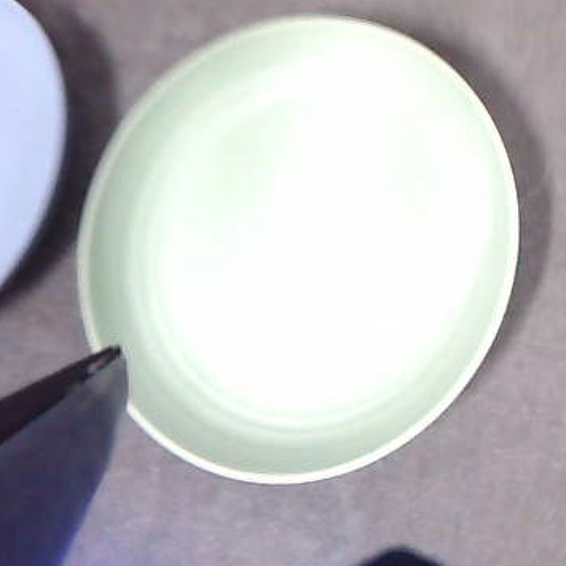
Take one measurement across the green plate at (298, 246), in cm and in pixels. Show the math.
Physical span ≈ 20.4 cm
Edges: (189, 55), (410, 441)
Span in pixels = sqrt((410 - 189)^2 + (441 - 55)^2) = 445 px
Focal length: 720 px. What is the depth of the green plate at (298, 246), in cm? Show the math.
Distance from the camera = focal length * physical span / span in pixels = 720 * 20.4 / 445 = 33.0 cm
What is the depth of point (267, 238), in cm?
33.5
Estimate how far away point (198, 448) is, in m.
0.310
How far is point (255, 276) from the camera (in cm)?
33.3
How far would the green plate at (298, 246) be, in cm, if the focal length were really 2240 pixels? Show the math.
Distance from the camera = focal length * physical span / span in pixels = 2240 * 20.4 / 445 = 102.7 cm
